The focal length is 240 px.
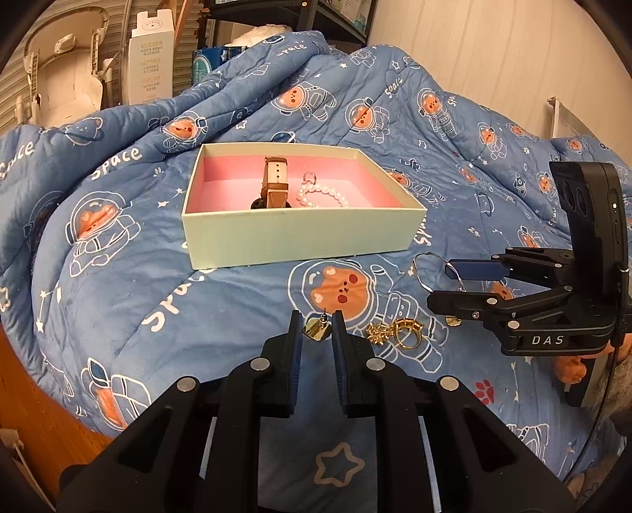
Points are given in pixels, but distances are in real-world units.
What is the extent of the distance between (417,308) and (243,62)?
1.815 ft

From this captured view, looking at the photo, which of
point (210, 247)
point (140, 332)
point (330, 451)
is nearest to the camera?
point (330, 451)

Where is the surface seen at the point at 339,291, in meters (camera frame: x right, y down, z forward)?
(0.018, 0.027, 0.176)

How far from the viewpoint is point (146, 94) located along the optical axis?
1.227ft

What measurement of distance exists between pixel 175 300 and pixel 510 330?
0.201m

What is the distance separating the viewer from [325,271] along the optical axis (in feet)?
0.609

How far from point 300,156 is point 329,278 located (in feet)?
0.572

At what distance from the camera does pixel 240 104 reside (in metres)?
0.336

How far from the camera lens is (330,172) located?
312 millimetres

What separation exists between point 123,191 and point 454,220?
42.2cm

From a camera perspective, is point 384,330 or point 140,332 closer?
point 140,332

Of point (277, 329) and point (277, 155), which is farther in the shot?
point (277, 155)

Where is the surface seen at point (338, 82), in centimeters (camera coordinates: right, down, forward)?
(4.2, -31.9, 36.5)

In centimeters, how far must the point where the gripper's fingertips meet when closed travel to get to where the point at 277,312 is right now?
3.4

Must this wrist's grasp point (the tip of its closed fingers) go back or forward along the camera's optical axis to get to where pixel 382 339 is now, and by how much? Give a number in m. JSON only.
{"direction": "forward", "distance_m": 0.022}

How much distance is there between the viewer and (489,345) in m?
0.157

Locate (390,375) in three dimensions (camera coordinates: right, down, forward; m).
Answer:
(0.025, 0.041, 0.072)

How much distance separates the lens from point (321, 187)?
28.5 centimetres

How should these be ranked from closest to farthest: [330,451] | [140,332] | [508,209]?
1. [330,451]
2. [140,332]
3. [508,209]

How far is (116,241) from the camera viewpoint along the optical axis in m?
0.155

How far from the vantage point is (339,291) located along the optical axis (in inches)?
6.95

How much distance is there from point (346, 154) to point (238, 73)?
33.5 centimetres

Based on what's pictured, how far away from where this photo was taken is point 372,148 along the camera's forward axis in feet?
1.435

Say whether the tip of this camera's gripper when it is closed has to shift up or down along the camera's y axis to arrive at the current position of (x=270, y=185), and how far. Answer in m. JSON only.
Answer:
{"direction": "up", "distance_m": 0.090}

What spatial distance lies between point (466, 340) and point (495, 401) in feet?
0.194

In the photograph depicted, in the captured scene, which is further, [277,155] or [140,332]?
[277,155]

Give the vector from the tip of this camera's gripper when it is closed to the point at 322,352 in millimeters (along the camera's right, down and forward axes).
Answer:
(5, 24, 8)
